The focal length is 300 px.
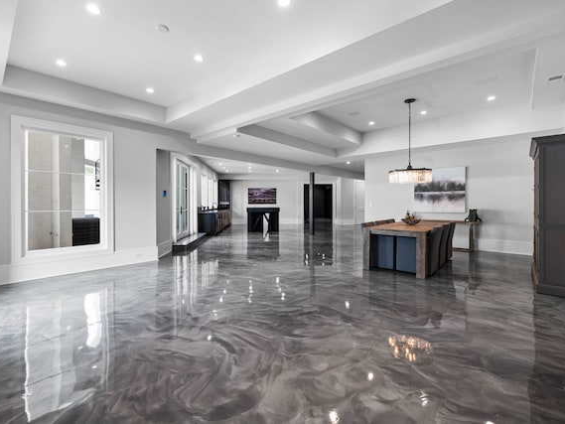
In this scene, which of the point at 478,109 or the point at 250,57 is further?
the point at 478,109

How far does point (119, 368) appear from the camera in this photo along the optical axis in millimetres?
2061

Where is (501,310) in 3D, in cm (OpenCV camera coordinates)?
(235, 105, 328)

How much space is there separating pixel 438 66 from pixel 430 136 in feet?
13.7

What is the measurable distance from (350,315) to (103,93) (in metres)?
5.11

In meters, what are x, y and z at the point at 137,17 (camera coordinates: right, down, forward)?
(-1.46, -1.96, 2.96)

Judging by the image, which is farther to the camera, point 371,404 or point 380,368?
point 380,368

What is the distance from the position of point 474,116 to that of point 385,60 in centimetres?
420

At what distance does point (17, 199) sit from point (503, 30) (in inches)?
248

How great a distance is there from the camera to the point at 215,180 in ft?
46.3

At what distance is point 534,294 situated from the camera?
3845 millimetres

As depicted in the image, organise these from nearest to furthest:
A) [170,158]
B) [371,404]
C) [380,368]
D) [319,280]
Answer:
[371,404] < [380,368] < [319,280] < [170,158]

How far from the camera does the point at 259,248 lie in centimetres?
764

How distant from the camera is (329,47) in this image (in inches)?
126

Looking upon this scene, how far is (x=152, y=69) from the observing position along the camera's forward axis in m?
4.09

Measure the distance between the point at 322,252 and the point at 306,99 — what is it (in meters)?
3.81

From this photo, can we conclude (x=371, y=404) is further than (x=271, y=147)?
No

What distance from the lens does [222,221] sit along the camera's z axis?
12.4m

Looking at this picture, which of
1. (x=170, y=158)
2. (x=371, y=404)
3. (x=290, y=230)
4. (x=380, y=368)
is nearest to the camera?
(x=371, y=404)

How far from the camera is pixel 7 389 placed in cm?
182

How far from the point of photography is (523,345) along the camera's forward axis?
8.12 ft

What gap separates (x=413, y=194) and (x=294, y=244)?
3.54m

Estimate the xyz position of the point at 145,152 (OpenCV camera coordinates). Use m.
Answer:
(-2.72, -1.18, 5.83)
